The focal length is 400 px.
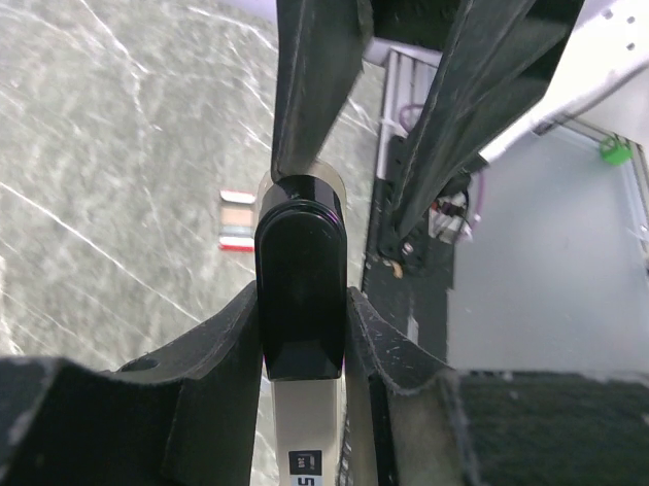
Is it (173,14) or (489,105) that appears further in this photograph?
(173,14)

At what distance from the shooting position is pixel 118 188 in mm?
433

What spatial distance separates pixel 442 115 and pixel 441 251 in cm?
45.3

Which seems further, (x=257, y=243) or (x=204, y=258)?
(x=204, y=258)

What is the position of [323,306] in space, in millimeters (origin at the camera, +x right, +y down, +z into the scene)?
(0, 19, 124)

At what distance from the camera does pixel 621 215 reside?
28.22 inches

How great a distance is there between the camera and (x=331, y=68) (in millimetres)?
136

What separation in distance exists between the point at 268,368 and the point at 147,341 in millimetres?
295

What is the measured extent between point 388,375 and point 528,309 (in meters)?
0.557

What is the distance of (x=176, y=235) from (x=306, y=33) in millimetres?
356

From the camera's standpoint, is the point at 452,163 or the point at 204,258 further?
the point at 204,258

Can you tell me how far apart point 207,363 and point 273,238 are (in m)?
0.046

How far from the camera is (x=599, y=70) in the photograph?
351 mm

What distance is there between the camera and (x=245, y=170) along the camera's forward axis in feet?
1.624

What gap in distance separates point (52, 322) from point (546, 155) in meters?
0.764

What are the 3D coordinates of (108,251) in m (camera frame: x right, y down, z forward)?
(-0.218, 0.009, 0.403)

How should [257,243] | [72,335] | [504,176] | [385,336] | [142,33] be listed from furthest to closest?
[504,176]
[142,33]
[72,335]
[257,243]
[385,336]

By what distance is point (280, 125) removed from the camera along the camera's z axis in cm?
12.8

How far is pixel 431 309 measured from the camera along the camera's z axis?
19.54 inches

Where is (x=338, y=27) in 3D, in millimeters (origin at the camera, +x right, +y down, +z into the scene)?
(5, -70, 130)

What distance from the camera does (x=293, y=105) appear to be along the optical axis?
0.125 meters

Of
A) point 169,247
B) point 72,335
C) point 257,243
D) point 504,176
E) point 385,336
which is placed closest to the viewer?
point 385,336

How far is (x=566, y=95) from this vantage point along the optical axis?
36.8 cm
